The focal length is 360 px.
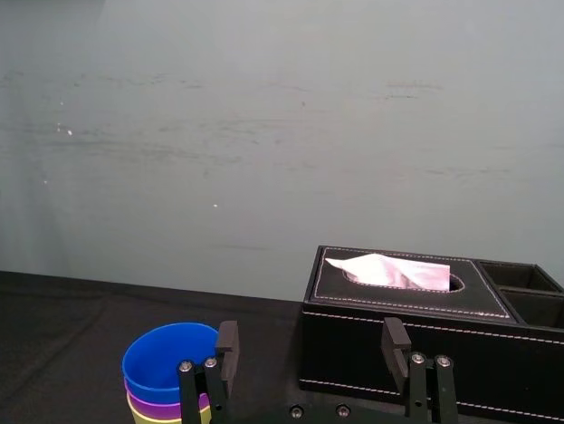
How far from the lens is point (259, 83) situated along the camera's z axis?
648 mm

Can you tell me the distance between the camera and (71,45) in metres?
0.692

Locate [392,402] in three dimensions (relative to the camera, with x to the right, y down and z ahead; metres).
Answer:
(0.100, 0.172, 0.316)

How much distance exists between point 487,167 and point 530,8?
245 millimetres

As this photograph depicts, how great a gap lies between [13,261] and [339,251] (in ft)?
2.925

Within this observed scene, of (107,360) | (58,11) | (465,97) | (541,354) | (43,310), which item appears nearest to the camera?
(541,354)

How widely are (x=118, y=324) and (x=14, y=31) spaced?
2.135ft

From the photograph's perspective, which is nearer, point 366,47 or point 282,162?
point 366,47

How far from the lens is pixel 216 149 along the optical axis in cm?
70.2

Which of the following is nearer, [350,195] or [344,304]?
[344,304]

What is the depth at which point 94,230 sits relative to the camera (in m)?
0.817

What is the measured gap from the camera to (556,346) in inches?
10.61

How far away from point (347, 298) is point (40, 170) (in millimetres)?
787

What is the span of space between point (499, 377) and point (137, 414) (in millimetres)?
278

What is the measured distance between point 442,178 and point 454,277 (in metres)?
0.337

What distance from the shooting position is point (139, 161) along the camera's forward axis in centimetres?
74.2

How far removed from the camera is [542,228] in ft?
2.061

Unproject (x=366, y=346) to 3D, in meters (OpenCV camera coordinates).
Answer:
(0.072, 0.116, 0.303)

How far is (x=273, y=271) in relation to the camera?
0.759 m

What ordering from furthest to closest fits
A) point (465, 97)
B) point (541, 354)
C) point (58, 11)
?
point (58, 11)
point (465, 97)
point (541, 354)

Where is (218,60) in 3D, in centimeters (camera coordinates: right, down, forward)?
(-11.5, -27.5, 64.8)

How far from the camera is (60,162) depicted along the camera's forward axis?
2.557 feet

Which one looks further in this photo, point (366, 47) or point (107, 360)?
point (366, 47)
